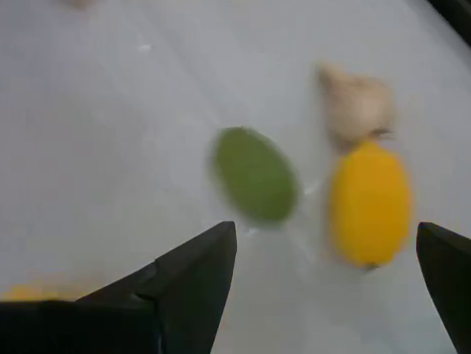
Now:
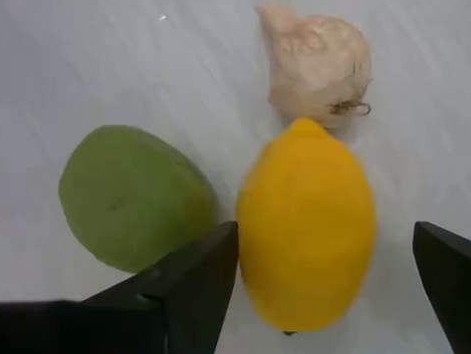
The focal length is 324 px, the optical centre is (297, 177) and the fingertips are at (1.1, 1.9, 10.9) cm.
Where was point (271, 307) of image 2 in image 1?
[351, 249]
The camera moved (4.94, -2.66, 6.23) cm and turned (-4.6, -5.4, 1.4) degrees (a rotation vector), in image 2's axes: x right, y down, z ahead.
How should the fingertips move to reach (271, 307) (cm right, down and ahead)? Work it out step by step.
Same point in image 1: (351, 249)
Lens distortion: small
Without the rotation = (351, 249) rotated by (4.6, 5.4, -1.4) degrees = (383, 222)
Disparity in x = 383 − 271 = 112 px
Pixels from centre = 383 − 297 = 86 px
Depth = (focal length × move right − pixels from centre × move ahead) ÷ disparity = (324 × 4.94 − 86 × 6.23) ÷ 112 = (1600.56 − 535.78) ÷ 112 = 1064.78 ÷ 112 = 9.5 cm
Right of the camera = (x − centre x) × depth ÷ focal length = (271 − 297) × 9.5 ÷ 324 = -0.8 cm
Down from the camera = (y − centre y) × depth ÷ focal length = (307 − 177) × 9.5 ÷ 324 = 3.8 cm
From the fingertips = (right, down, depth) − fingertips = (-0.8, 3.8, 9.5) − (1.1, 1.9, 10.9) = (-1.9, 1.9, -1.4) cm
Would closing now pinch that exact spot? maybe
